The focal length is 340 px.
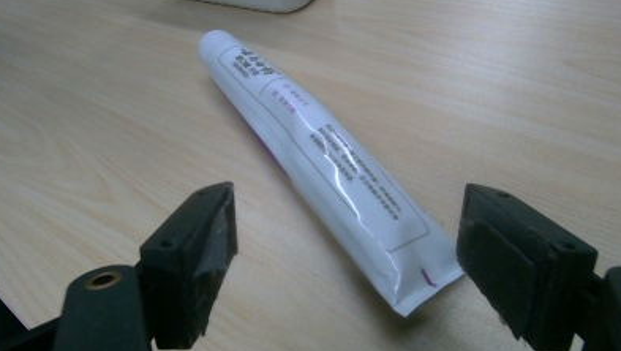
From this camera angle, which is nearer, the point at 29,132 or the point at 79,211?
the point at 79,211

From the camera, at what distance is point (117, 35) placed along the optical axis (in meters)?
0.295

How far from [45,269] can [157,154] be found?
0.077 meters

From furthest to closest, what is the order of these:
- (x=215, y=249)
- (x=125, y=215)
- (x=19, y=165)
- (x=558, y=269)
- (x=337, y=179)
(x=19, y=165)
(x=125, y=215)
(x=337, y=179)
(x=215, y=249)
(x=558, y=269)

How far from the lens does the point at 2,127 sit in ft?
0.795

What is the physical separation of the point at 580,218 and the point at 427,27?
0.499ft

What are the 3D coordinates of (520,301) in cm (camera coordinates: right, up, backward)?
(4.4, -2.6, -7.1)

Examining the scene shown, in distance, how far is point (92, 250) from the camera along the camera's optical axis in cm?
16.7

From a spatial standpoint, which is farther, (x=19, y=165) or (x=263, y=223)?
(x=19, y=165)

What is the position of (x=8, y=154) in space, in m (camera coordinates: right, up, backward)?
(-0.194, 0.014, -0.223)

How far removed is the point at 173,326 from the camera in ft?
0.223

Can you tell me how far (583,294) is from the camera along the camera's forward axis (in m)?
0.064

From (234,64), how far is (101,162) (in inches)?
3.87

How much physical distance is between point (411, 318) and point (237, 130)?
13.4 centimetres

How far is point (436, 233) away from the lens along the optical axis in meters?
0.130

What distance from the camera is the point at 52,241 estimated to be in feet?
0.573

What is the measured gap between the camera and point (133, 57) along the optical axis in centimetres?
26.8

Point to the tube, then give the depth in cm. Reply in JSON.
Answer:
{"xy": [321, 157], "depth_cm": 13.9}
